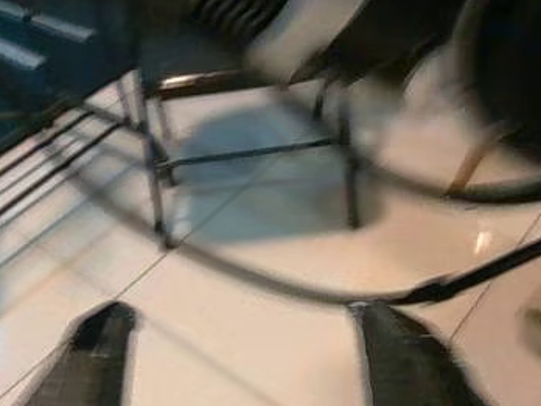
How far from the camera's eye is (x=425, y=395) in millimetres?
84

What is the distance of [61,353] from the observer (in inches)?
3.56

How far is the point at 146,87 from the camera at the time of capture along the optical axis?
0.988 m

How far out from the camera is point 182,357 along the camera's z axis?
997 millimetres

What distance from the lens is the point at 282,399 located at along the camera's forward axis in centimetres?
94.5
